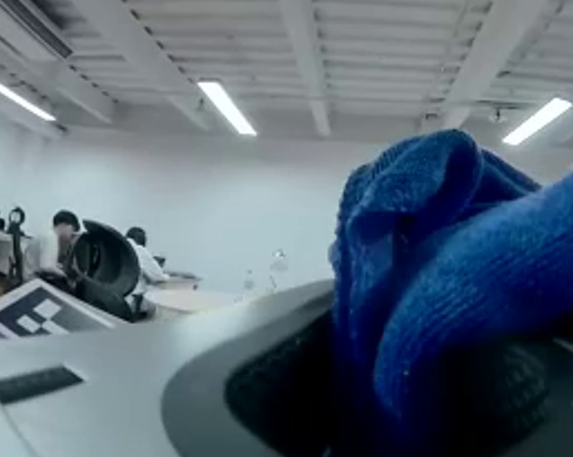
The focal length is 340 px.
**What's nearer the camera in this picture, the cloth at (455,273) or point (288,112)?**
the cloth at (455,273)

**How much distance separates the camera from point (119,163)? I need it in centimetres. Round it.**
453 cm

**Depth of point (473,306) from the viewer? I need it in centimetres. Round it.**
7 cm

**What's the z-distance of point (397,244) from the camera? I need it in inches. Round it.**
3 in

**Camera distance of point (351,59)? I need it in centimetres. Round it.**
276 cm

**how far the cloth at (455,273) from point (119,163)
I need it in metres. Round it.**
5.06 m

